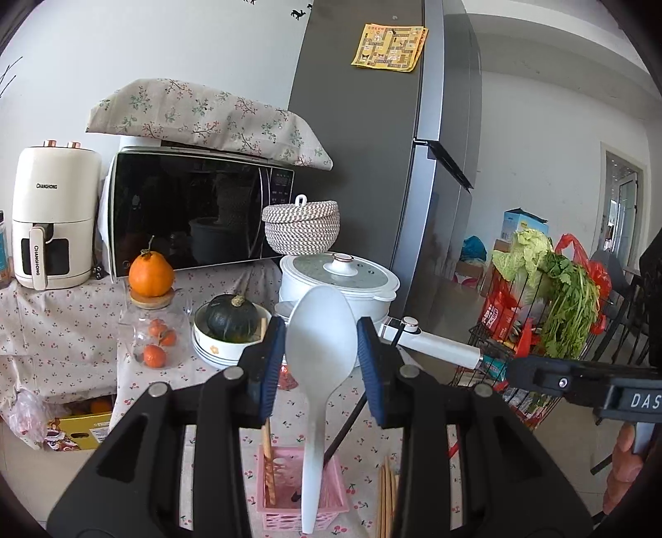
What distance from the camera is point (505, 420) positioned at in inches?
1.90

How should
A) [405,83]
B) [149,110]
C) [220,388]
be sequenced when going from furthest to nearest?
[405,83] → [149,110] → [220,388]

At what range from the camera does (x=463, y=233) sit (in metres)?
1.180

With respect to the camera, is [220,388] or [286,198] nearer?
[220,388]

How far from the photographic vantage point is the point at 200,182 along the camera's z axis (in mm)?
466

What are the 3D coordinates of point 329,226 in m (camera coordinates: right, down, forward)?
(0.019, -0.069, 0.514)

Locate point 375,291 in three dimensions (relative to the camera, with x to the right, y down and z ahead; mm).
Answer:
(90, 51, 407)

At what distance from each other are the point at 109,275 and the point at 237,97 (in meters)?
0.482

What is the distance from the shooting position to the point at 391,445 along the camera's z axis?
0.968ft

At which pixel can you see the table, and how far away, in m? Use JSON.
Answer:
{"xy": [165, 376], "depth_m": 0.338}

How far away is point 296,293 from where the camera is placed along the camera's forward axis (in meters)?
0.425

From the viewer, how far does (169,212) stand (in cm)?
43.7

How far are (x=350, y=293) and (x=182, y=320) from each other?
299mm

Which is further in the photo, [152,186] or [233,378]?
[152,186]

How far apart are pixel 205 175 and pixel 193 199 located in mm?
54

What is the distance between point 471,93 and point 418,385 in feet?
4.026

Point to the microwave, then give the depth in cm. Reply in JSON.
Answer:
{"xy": [194, 214], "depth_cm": 48.3}

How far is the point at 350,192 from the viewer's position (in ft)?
2.447

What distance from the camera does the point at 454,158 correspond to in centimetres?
70.4
